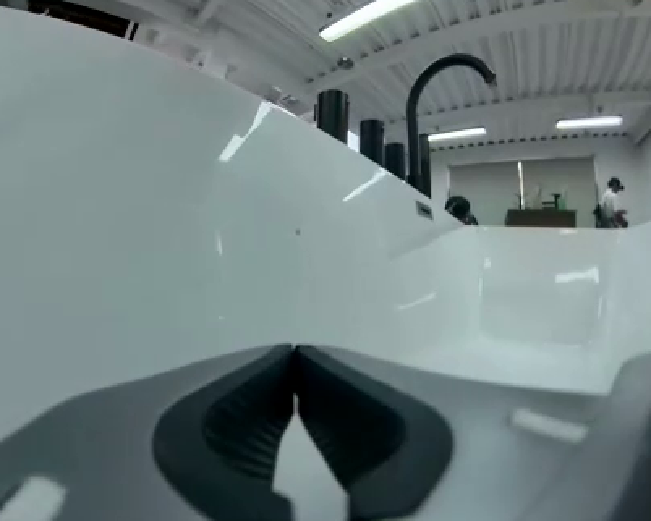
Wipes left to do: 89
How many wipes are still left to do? 89 wipes
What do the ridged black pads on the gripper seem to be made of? They seem to be made of a flexible rubber or soft plastic.
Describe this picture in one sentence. A gripper's black fingers reach into a glossy white basin with a curved black faucet on its rim, in a bright room with a person in the background.
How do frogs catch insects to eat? Many frogs catch insects by flicking out a sticky tongue.
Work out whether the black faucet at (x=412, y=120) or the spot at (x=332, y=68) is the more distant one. the spot at (x=332, y=68)
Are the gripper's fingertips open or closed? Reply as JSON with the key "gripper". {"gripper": "closed"}
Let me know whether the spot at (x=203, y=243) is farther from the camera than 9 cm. yes
